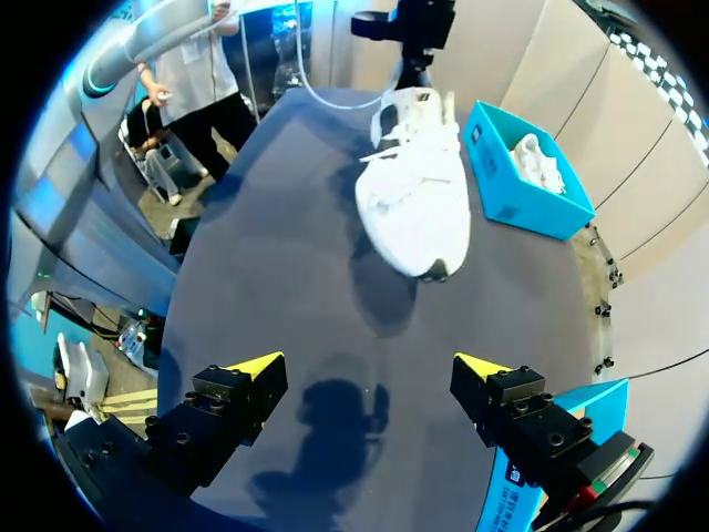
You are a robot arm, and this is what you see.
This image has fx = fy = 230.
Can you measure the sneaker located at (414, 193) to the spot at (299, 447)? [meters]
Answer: 0.377
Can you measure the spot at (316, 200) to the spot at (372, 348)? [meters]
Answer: 0.308
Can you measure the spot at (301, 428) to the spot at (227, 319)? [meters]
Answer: 0.217
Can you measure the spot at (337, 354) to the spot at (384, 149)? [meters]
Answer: 0.289
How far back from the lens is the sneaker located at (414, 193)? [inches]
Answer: 7.2
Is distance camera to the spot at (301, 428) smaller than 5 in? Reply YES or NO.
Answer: NO.
